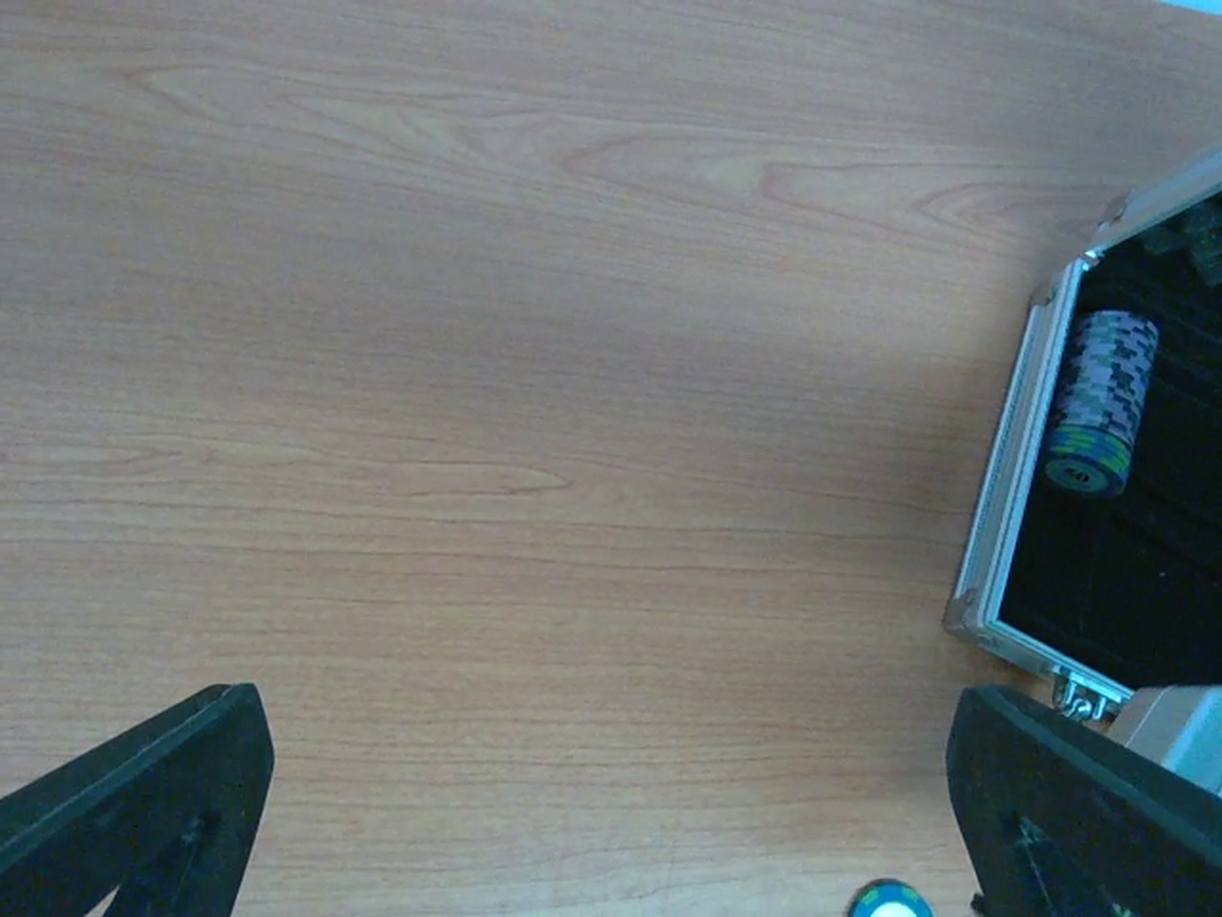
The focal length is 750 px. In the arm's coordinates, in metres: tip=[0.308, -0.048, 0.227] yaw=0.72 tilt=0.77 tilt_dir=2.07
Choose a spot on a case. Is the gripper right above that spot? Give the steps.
Case: at (1096, 593)
Spot straight below the gripper: (499, 711)
Gap right in the image ≈ 0.278 m
Gap up in the image ≈ 0.052 m
Image right, in the arm's axes = (cos(yaw), sin(yaw)) = (cos(0.72), sin(0.72)) = (0.752, 0.659)
Image up, in the arm's axes = (-sin(yaw), cos(yaw)) = (-0.659, 0.752)
Move = gap right × image right + gap up × image up = 0.278 × (0.752, 0.659) + 0.052 × (-0.659, 0.752) = (0.175, 0.222) m
New position = tip + move = (0.308, -0.048) + (0.175, 0.222) = (0.483, 0.174) m
Distance to move = √(0.175² + 0.222²) = 0.283 m
Lined up (within 0.02 m)? 0.283 ≥ 0.02, so no
